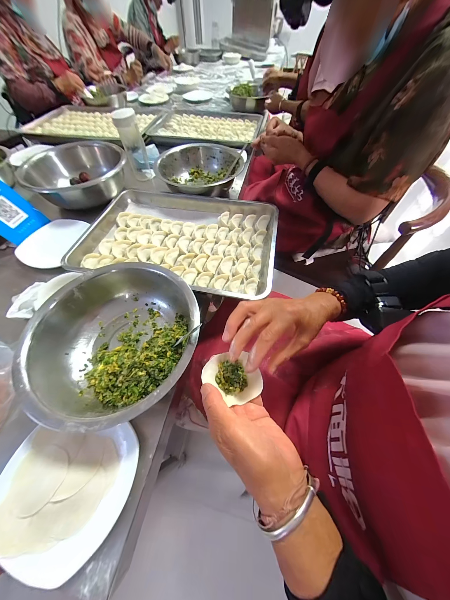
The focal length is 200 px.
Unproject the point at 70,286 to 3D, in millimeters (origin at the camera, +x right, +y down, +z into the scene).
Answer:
(-295, -25, 373)

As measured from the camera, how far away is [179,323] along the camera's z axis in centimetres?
39.6

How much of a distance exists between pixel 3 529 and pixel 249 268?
549mm

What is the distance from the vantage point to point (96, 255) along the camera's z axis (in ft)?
1.627

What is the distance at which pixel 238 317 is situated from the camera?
0.246 meters

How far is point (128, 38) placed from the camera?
1434mm

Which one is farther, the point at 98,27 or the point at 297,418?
the point at 98,27

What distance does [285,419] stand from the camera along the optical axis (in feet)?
1.088

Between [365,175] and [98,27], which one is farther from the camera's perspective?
[98,27]

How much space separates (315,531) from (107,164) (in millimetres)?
967

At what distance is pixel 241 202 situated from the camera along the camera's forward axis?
1.923ft

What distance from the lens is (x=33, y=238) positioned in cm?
51.8

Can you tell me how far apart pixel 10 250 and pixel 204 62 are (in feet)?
8.101

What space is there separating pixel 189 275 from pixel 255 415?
12.86 inches

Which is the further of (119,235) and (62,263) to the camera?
(119,235)

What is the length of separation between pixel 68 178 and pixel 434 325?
993 millimetres

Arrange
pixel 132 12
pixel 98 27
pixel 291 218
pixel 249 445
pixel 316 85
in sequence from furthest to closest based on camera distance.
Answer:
1. pixel 132 12
2. pixel 98 27
3. pixel 316 85
4. pixel 291 218
5. pixel 249 445

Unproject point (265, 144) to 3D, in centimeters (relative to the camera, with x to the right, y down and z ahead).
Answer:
(11.9, -45.2, 57.0)

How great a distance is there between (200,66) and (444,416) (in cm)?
282.9

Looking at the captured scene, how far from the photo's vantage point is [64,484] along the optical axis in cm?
26.9

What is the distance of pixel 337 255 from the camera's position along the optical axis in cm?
75.5

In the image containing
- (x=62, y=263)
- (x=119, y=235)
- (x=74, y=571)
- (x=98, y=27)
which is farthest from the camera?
(x=98, y=27)

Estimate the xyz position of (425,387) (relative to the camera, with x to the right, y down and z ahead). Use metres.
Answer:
(0.164, 0.071, 0.160)
